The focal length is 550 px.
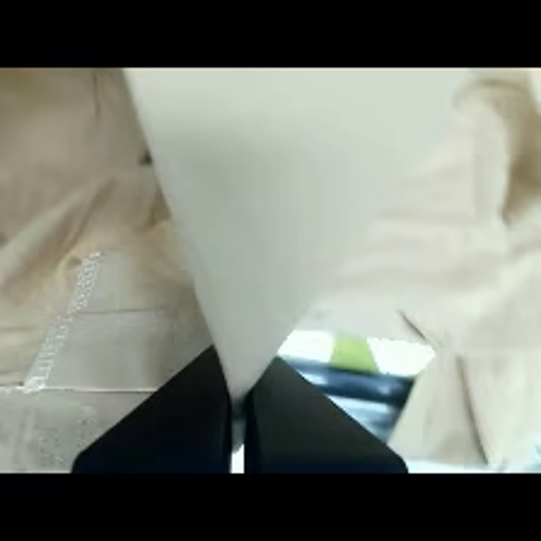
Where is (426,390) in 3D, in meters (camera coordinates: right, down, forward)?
(0.142, 0.067, 0.410)

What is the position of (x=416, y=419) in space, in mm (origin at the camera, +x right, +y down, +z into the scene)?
(138, 90, 420)

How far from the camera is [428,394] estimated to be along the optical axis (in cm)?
41.1

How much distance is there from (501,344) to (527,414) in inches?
2.53

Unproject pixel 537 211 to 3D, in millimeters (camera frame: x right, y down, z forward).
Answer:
(189, -55, 347)

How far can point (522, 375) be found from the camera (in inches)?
15.44

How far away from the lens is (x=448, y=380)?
15.93 inches

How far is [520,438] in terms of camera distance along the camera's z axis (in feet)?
1.351

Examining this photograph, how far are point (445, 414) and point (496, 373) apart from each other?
0.049 metres

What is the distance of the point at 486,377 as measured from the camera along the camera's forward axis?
39.5cm

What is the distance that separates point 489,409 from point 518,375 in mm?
33

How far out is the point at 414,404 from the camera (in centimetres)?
41.6

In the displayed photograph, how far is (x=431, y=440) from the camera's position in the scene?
42.5cm

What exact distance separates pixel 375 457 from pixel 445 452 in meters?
0.404

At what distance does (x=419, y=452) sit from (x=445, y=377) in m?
0.068

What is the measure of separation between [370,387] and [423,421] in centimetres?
5.0

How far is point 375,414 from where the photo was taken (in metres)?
0.423

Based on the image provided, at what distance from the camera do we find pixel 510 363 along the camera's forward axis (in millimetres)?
388
